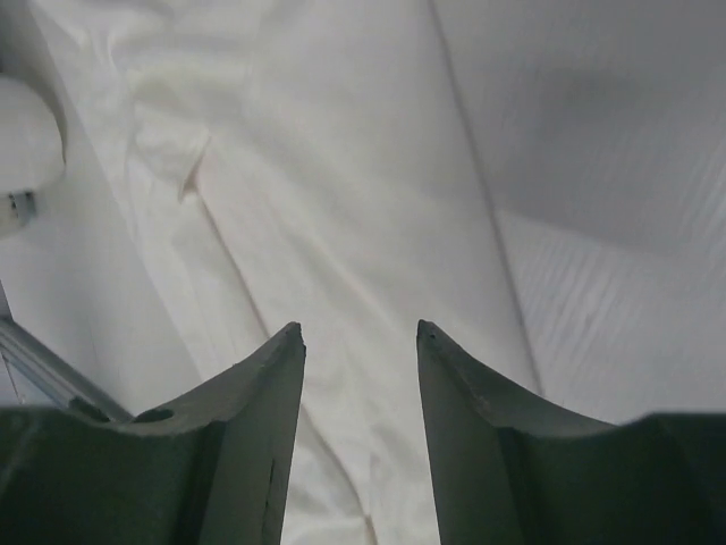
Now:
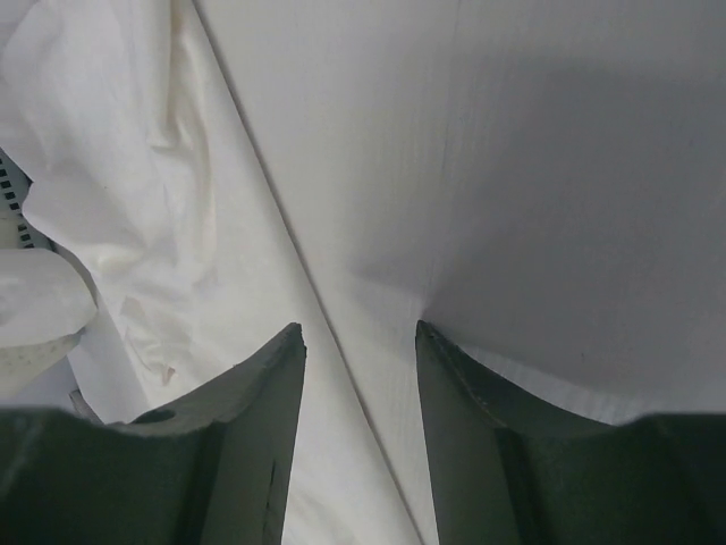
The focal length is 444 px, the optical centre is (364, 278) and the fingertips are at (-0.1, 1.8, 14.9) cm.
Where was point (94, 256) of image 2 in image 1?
[106, 28]
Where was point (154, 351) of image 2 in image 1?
[172, 158]
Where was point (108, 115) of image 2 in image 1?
out of view
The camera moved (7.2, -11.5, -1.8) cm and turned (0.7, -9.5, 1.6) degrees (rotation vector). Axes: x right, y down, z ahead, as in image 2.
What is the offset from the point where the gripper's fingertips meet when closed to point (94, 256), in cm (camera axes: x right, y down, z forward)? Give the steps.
Match in image 1: (106, 28)
Lens distortion: small
Without the rotation = (106, 28) rotated by (-0.7, 9.5, -1.6) degrees = (192, 60)
Disparity in y = 60 - 256 = -196 px
Pixels from centre = 60 - 278 = -218 px
Depth = (focal length * move down - pixels from centre * move ahead) / disparity = (444 * (-11.5) - (-218) * (-1.8)) / (-196) = (-5106 - 392.4) / (-196) = -5498.4 / (-196) = 28.1 cm
Right of the camera = (x - centre x) * depth / focal length = (94 - 364) * 28.1 / 444 = -17.1 cm
Down from the camera = (y - centre y) * depth / focal length = (256 - 278) * 28.1 / 444 = -1.4 cm
Offset = (right, down, depth) - fingertips = (-17.1, -1.4, 28.1) - (-0.1, 1.8, 14.9) = (-17.0, -3.2, 13.2) cm
Between the fingers? no
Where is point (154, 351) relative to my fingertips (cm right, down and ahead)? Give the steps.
Match in image 1: (172, 158)
Lens distortion: small
Without the rotation = (172, 158) rotated by (-0.7, 9.5, -1.6) degrees = (252, 174)
Disparity in y = 174 - 351 = -177 px
Pixels from centre = 174 - 278 = -104 px
Depth = (focal length * move down - pixels from centre * move ahead) / disparity = (444 * (-11.5) - (-104) * (-1.8)) / (-177) = (-5106 - 187.2) / (-177) = -5293.2 / (-177) = 29.9 cm
Right of the camera = (x - centre x) * depth / focal length = (154 - 364) * 29.9 / 444 = -14.1 cm
Down from the camera = (y - centre y) * depth / focal length = (351 - 278) * 29.9 / 444 = 4.9 cm
Offset = (right, down, depth) - fingertips = (-14.1, 4.9, 29.9) - (-0.1, 1.8, 14.9) = (-14.0, 3.1, 15.0) cm
Between the fingers? no
